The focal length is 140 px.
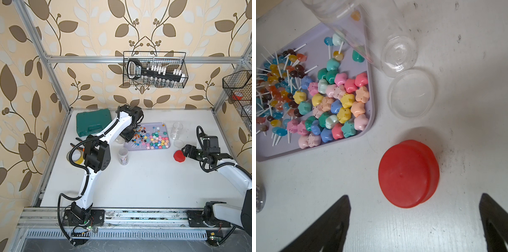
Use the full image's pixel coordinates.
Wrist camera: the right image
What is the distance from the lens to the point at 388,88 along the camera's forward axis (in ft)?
0.706

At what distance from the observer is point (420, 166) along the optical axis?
0.145 m

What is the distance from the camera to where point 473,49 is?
6.09 inches

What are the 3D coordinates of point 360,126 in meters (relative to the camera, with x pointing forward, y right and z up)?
(0.220, -0.029, -0.001)

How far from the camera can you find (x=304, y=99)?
0.306 m

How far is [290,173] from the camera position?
31.1cm

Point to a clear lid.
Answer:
[411,93]

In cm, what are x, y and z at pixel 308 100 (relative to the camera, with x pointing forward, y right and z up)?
(30.8, -13.6, 4.6)

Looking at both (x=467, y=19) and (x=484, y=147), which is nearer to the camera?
(x=484, y=147)

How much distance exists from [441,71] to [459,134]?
0.265 feet

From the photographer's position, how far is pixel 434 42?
184mm

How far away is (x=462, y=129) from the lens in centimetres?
15.2

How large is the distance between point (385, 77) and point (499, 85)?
0.153 meters

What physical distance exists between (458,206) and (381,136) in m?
0.129

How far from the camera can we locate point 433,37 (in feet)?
0.608

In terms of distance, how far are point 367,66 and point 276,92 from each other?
0.233 metres

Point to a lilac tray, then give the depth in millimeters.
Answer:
(277, 150), 336 millimeters

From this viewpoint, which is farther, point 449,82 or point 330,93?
point 330,93

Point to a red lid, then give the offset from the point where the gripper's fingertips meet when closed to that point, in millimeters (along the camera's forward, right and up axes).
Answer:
[408,173], offset (59, 9, 1)

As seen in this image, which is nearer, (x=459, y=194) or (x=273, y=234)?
(x=459, y=194)
